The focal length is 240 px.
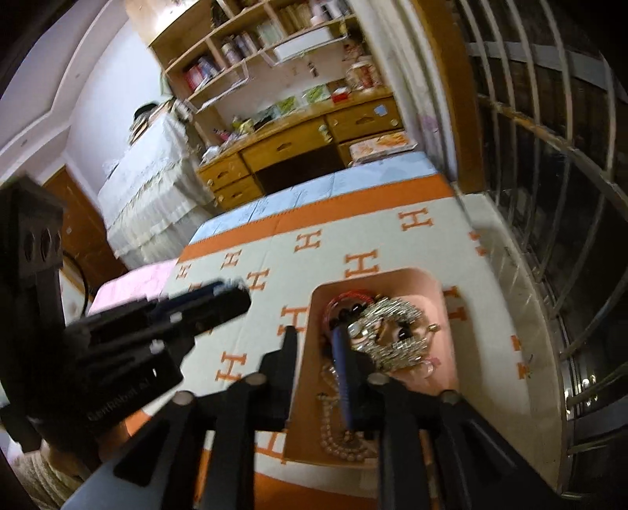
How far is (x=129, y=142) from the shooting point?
1300mm

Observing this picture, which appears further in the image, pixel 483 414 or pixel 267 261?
pixel 267 261

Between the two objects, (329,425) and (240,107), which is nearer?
(329,425)

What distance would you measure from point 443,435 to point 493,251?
0.771m

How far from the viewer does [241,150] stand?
1122 millimetres

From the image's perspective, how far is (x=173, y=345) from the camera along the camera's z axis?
0.090m

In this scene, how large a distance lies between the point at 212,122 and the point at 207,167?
0.460m

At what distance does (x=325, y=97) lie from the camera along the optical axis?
126.2cm

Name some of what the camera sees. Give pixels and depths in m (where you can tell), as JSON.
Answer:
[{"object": "tray", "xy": [431, 283], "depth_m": 0.204}, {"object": "pearl necklace", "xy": [327, 428]}, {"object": "red bangle", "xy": [345, 296]}]

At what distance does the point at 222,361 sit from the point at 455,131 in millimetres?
950

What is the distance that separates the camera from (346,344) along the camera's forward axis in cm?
10.2

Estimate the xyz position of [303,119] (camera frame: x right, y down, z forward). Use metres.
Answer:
(-0.051, -0.703, 0.958)

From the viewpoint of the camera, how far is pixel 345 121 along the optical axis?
93.2 cm

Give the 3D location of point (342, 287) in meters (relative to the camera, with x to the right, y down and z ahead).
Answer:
(0.028, 0.017, 0.248)

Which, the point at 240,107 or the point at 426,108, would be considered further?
the point at 240,107

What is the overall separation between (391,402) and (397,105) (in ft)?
3.691

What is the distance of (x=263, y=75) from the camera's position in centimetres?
117.4

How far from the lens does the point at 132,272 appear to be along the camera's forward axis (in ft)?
3.814
